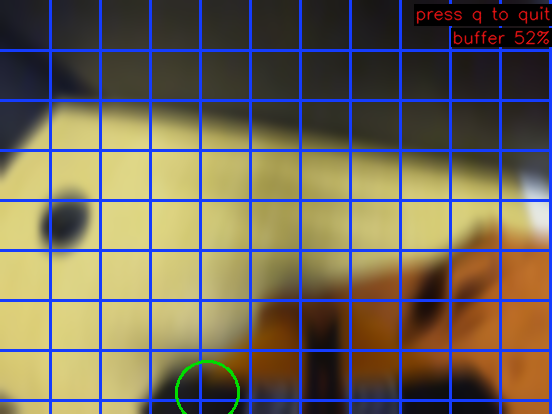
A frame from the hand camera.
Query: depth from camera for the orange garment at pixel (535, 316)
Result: Seen from the camera, the orange garment at pixel (535, 316) lies at a depth of 144 mm.
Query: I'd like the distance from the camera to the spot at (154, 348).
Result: The distance from the camera to the spot at (154, 348) is 164 mm.
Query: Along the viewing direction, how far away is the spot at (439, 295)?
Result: The spot at (439, 295) lies at roughly 160 mm from the camera.
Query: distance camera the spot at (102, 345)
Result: From where the picture was taken, the spot at (102, 345) is about 163 mm away.
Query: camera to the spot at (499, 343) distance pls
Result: The distance from the camera to the spot at (499, 343) is 132 mm.
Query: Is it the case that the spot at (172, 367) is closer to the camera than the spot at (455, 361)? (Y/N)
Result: N
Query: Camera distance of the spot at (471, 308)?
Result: The depth at the spot at (471, 308) is 148 mm.
